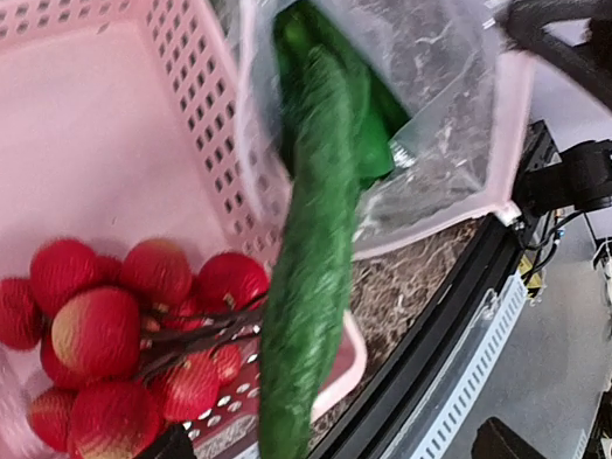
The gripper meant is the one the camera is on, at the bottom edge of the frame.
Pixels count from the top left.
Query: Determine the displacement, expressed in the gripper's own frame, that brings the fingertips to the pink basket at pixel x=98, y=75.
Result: left by 15.8cm, up by 9.3cm, forward by 18.7cm
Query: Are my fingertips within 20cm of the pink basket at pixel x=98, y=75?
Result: no
